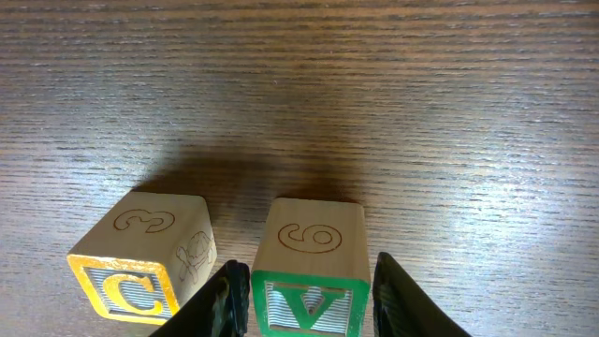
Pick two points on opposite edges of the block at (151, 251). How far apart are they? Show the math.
Actual size ≈ 4.7 cm
Edges: (95, 309), (203, 200)
Size in pixels = sqrt((203 - 95)^2 + (309 - 200)^2) = 153 px
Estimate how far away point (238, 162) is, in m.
0.096
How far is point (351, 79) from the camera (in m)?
0.079
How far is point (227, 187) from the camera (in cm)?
10.2
